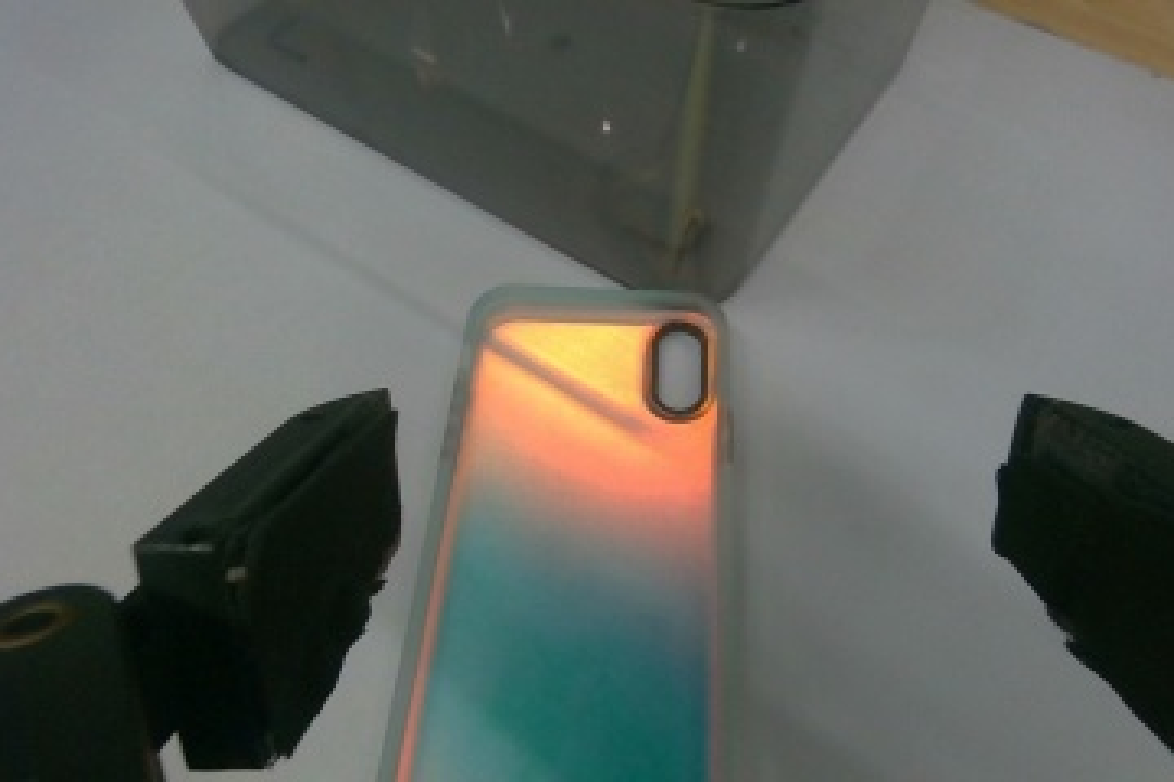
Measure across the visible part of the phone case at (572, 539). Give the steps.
Physical size: about 7.4 cm
Edge pixels: (429, 530), (722, 550)
Size in the image = sqrt((722 - 429)^2 + (550 - 530)^2) = 294 px
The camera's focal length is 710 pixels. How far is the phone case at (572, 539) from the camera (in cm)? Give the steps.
Distance = focal length * physical size / size in the image = 710 * 7.4 / 294 = 17.9 cm
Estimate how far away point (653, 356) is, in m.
0.206
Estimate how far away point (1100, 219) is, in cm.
23.7
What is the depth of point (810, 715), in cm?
16.2
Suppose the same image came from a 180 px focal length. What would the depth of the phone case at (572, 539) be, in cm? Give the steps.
Distance = focal length * physical size / size in the image = 180 * 7.4 / 294 = 4.5 cm
